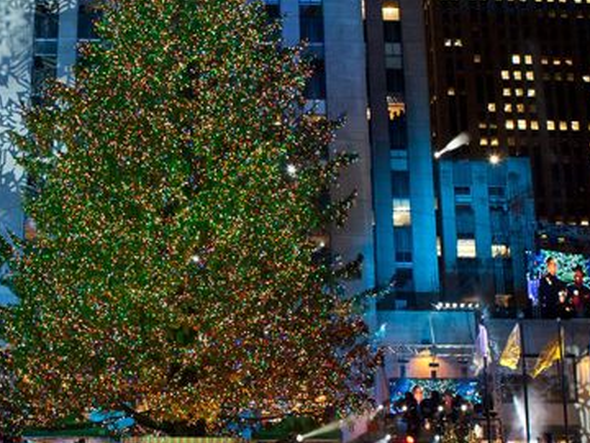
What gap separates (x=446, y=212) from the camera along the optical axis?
260 feet

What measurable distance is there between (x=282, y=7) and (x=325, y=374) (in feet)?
105

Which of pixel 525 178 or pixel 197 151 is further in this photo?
pixel 525 178

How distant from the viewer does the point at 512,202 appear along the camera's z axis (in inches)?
2812

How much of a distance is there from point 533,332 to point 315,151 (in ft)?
89.6

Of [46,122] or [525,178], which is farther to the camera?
[525,178]

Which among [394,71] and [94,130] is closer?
[94,130]

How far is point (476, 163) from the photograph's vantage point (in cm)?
8099

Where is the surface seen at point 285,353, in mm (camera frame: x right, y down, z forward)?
(-259, 3700, 26795)

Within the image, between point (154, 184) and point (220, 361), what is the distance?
18.8ft

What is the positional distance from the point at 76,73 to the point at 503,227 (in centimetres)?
5380

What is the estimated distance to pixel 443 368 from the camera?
2152 inches

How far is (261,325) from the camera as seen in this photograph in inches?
1047

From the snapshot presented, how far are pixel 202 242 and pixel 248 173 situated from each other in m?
2.36

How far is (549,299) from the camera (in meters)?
56.1

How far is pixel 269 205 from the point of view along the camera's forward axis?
27.6 m

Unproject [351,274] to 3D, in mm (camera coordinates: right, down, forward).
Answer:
(1879, 1809, 32673)

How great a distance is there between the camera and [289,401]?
27.5 m

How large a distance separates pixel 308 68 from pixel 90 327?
463 inches

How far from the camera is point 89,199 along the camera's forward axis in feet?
89.2

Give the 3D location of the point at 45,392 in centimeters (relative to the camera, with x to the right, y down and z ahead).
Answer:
(-716, 492, 2665)
